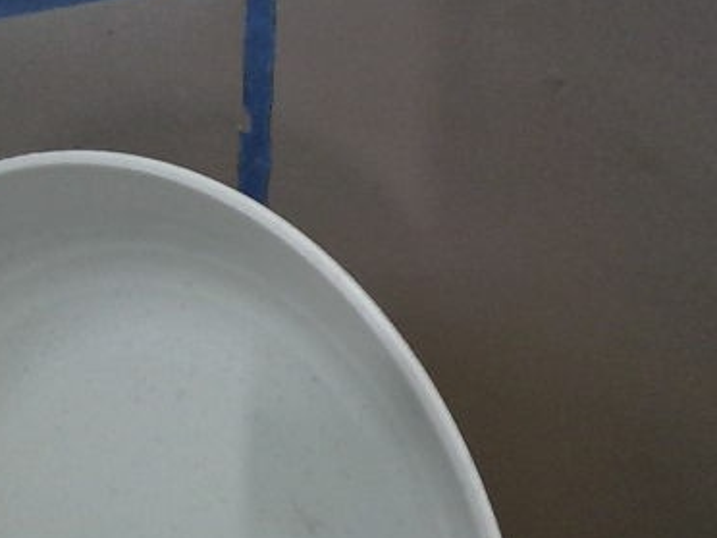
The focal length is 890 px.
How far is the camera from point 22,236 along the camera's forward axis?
0.723 ft

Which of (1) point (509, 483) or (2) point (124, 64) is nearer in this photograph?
(1) point (509, 483)

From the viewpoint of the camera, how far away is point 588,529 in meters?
0.18

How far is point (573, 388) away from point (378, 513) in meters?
0.05

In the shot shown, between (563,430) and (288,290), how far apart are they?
6.6cm

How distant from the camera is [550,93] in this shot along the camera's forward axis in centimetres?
18.9

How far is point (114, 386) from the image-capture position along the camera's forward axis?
22.7 centimetres

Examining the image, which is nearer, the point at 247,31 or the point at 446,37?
the point at 446,37

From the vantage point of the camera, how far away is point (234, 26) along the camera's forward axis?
236 millimetres

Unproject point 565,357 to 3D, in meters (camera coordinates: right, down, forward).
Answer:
(0.043, 0.019, 0.185)

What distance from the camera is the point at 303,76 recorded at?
0.22m

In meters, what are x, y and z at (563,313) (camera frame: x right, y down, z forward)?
(0.043, 0.009, 0.185)

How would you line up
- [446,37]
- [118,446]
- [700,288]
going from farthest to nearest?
[118,446] → [446,37] → [700,288]

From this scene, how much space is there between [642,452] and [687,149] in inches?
2.42

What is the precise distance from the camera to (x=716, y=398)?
6.65 inches

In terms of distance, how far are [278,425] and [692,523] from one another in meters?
0.09

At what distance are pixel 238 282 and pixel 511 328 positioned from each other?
0.06 meters

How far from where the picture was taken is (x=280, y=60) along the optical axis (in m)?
0.23

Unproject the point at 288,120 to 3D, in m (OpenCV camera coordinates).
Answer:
(-0.018, -0.037, 0.225)

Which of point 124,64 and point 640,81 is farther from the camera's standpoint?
point 124,64

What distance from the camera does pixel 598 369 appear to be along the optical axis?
181 millimetres

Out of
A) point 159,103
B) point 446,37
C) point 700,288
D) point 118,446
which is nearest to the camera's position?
point 700,288

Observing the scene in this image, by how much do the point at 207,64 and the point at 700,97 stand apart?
0.13 meters
